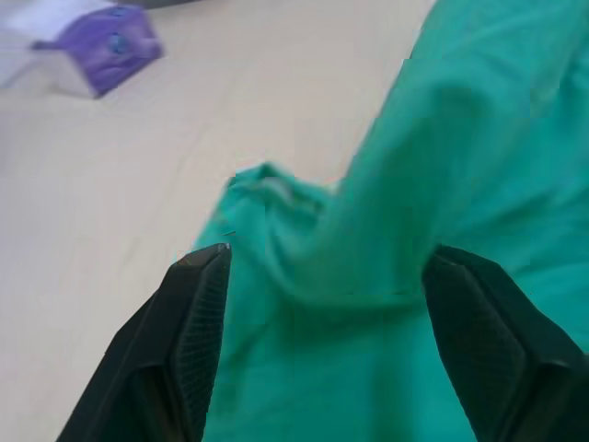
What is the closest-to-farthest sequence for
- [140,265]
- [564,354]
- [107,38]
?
[564,354]
[140,265]
[107,38]

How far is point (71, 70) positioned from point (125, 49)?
0.07 m

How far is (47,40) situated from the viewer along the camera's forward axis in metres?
0.41

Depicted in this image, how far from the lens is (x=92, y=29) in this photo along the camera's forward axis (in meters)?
0.41

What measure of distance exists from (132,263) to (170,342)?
0.654 feet

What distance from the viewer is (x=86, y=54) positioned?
1.323ft

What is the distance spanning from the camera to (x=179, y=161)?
1.030ft

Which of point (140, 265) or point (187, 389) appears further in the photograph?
point (140, 265)

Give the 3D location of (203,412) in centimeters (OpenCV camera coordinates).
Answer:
(-1.9, 3.9, 7.4)

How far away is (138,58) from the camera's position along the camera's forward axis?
0.45 metres

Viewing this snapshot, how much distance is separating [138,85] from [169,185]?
0.761 feet

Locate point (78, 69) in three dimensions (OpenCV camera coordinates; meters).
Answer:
(-0.244, -0.174, 0.403)

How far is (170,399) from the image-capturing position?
0.06m

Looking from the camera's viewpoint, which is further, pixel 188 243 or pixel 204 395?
pixel 188 243

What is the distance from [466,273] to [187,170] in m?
0.26

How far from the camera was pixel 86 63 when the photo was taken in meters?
0.41

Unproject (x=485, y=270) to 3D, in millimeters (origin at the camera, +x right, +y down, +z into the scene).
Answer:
(41, 10, 76)

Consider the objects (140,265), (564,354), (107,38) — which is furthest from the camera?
(107,38)

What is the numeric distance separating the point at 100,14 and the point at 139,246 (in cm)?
33.9

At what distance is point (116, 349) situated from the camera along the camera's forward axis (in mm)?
63

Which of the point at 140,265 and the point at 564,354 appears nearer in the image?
the point at 564,354

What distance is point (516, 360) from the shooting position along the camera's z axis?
6.1 centimetres

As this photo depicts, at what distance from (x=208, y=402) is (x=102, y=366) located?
0.03 m
